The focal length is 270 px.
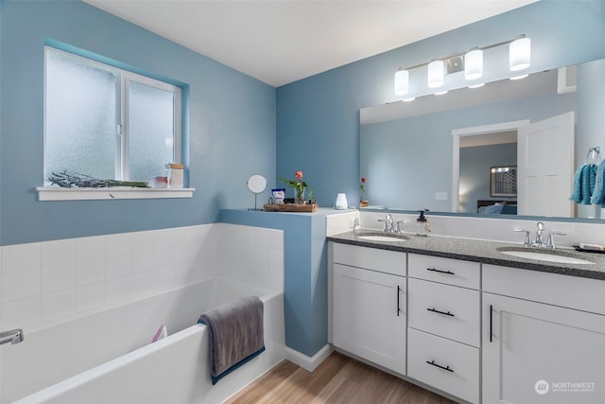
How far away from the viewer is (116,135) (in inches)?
77.0

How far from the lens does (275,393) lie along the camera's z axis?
63.7 inches

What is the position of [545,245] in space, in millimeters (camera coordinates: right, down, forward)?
(1435, 256, 1586)

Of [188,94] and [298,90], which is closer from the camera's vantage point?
[188,94]

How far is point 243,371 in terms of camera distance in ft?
5.41

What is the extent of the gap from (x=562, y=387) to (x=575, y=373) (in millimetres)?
86

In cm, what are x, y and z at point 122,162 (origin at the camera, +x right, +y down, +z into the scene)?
(-132, -29, 197)

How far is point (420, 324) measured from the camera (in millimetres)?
1559

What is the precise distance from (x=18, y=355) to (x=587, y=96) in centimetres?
335

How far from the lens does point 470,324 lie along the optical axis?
1393 millimetres

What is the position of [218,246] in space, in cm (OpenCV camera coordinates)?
(-77, 41, 246)

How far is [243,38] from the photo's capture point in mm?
2062

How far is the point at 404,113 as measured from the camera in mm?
2166

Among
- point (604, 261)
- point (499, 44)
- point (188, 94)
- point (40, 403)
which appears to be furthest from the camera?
point (188, 94)

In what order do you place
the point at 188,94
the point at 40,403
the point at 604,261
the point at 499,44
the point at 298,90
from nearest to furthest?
the point at 40,403
the point at 604,261
the point at 499,44
the point at 188,94
the point at 298,90

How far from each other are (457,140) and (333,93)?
3.90 ft

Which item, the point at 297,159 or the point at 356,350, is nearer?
the point at 356,350

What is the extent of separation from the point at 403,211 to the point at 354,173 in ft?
1.77

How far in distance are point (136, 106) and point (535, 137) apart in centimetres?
276

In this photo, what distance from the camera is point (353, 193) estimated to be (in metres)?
2.44

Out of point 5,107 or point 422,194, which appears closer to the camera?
point 5,107

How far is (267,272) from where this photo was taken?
81.3 inches

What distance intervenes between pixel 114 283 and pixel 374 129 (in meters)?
2.28
